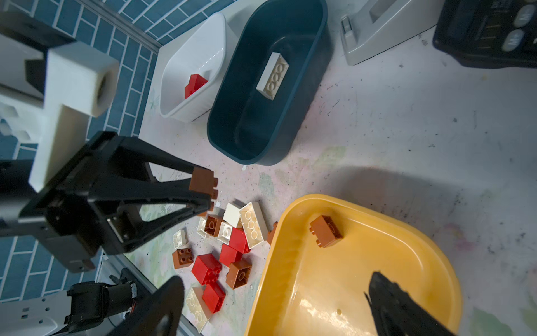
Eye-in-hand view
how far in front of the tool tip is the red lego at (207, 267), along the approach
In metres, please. The forward offset of the red lego at (207, 267) from the gripper's fingertips along the tool axis is 0.169 metres.
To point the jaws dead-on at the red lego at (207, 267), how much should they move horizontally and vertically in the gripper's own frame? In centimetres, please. To center the red lego at (207, 267) on the tool axis, the gripper moves 11.2 centimetres left and 19.9 centimetres down.
